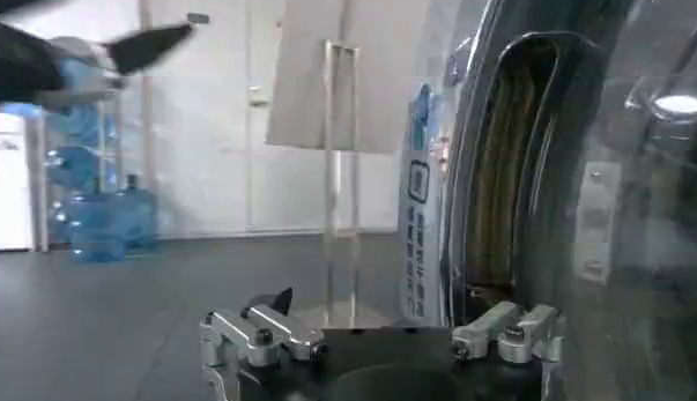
Q1. What's the depth of the point at x=383, y=89 in this frame?
A1. 5.4 feet

Q2. If I'm looking through this camera, how far away is the point at x=343, y=31?
A2. 4.9 feet

Q3. What depth does the camera see the point at x=318, y=66 at?
A3. 4.8 feet

Q4. How far does the point at x=318, y=66 sit from the point at x=294, y=43?
A4. 0.4 feet

Q5. camera to the point at x=294, y=43 distance pls
A5. 4.6 feet

Q6. The point at x=326, y=130 — depth?
A6. 4.8 feet

